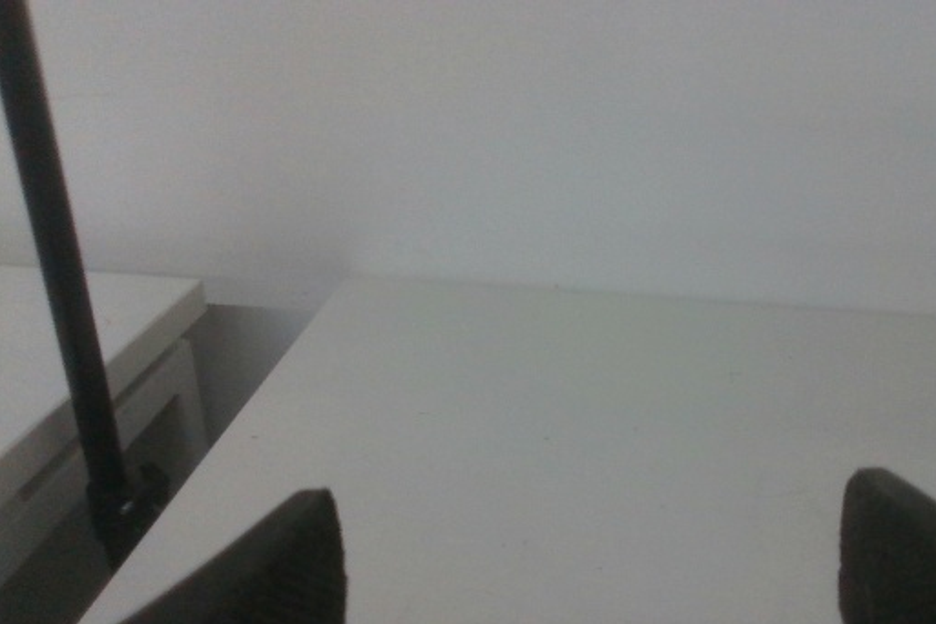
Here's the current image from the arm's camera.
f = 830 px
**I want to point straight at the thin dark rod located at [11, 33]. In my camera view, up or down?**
up

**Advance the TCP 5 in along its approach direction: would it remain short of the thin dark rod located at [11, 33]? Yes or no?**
yes

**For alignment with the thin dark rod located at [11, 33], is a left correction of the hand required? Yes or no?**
yes

